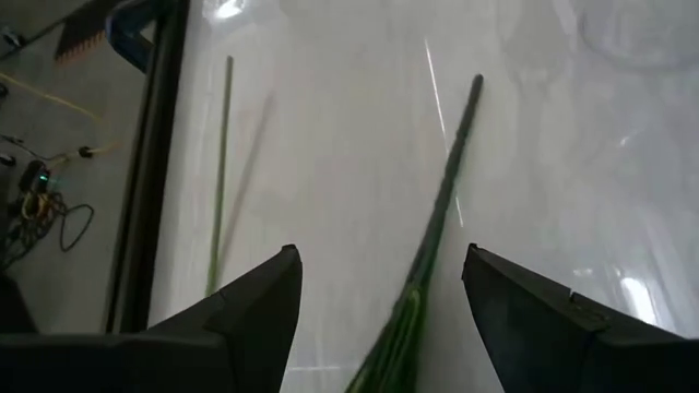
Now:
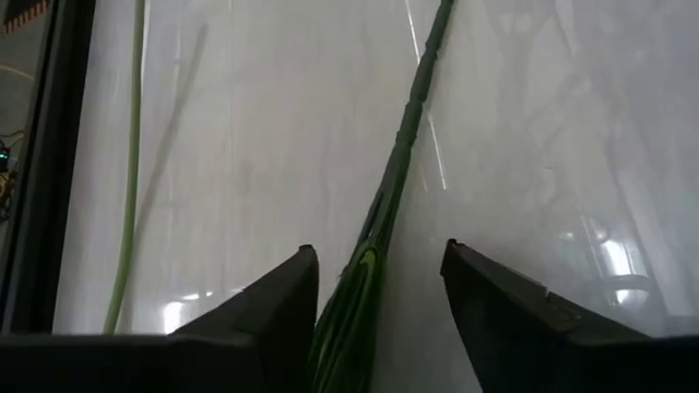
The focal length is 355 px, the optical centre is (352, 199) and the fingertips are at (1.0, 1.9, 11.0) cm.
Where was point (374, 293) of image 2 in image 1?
[418, 325]
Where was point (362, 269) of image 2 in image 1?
[409, 305]
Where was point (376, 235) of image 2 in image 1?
[420, 278]
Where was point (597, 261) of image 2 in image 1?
[617, 298]
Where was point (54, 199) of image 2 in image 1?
[148, 229]
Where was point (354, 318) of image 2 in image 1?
[402, 348]
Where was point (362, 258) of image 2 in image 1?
[409, 295]
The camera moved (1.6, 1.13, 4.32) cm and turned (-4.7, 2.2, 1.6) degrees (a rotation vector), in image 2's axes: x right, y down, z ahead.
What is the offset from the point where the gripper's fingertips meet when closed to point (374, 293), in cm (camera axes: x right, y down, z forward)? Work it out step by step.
Match in image 1: (418, 325)
Lens distortion: small
Without the rotation = (418, 325) rotated by (4.7, -2.2, -1.6) degrees = (406, 291)
Shift in x = 406 - 374 = 32 px
Pixels from centre = 406 - 352 = 54 px
Depth = (focal length * move right - pixels from centre * move ahead) / shift = (355 * 1.6 - 54 * 4.32) / 32 = (568 - 233.28) / 32 = 334.72 / 32 = 10.5 cm
Right of the camera = (x - centre x) * depth / focal length = (374 - 352) * 10.5 / 355 = 0.7 cm
Down from the camera = (y - centre y) * depth / focal length = (293 - 199) * 10.5 / 355 = 2.8 cm
Offset = (right, down, depth) - fingertips = (0.7, 2.8, 10.5) - (1.0, 1.9, 11.0) = (-0.3, 0.9, -0.5) cm
Between the fingers? yes
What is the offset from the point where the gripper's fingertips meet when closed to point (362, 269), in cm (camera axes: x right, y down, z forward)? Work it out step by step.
Match in image 1: (409, 305)
Lens distortion: small
Without the rotation = (409, 305) rotated by (4.7, -2.2, -1.6) degrees = (397, 272)
Shift in x = 397 - 362 = 35 px
Pixels from centre = 397 - 352 = 45 px
Depth = (focal length * move right - pixels from centre * move ahead) / shift = (355 * 1.6 - 45 * 4.32) / 35 = (568 - 194.4) / 35 = 373.6 / 35 = 10.7 cm
Right of the camera = (x - centre x) * depth / focal length = (362 - 352) * 10.7 / 355 = 0.3 cm
Down from the camera = (y - centre y) * depth / focal length = (269 - 199) * 10.7 / 355 = 2.1 cm
Offset = (right, down, depth) - fingertips = (0.3, 2.1, 10.7) - (1.0, 1.9, 11.0) = (-0.7, 0.2, -0.3) cm
Between the fingers? yes
